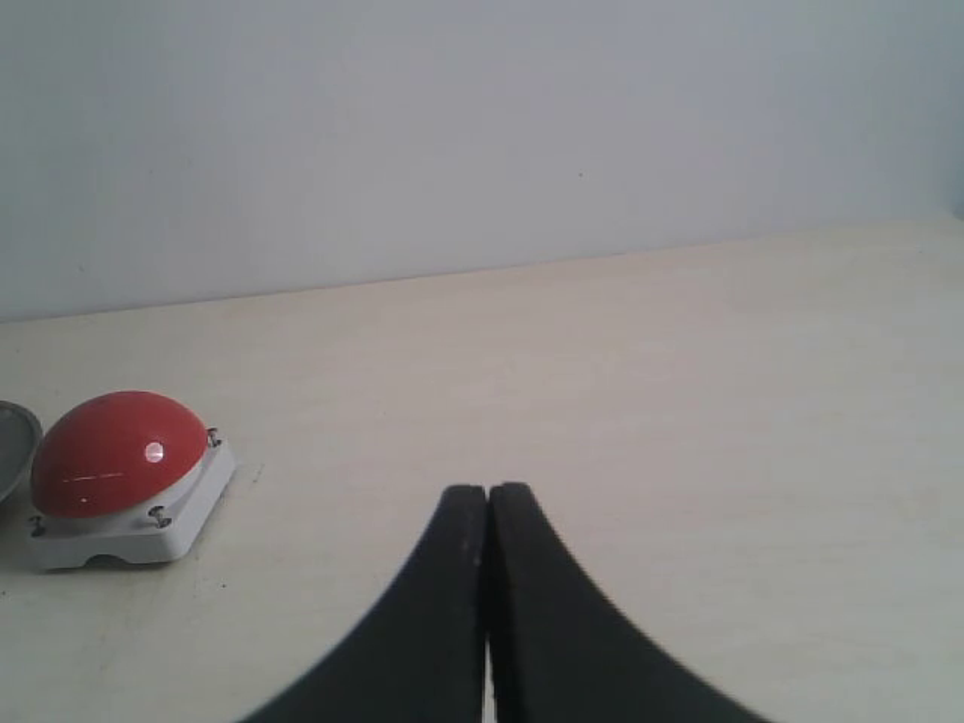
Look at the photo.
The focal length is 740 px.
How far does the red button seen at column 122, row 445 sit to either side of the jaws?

18.4 cm to the left.

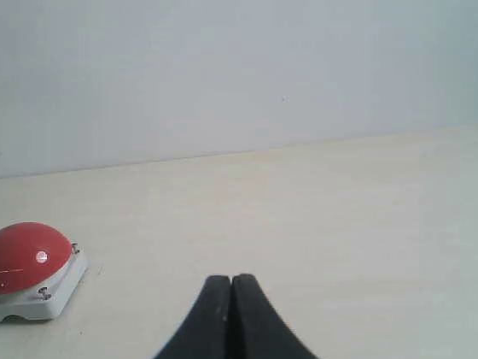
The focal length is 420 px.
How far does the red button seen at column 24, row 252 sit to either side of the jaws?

18.4 cm to the left.

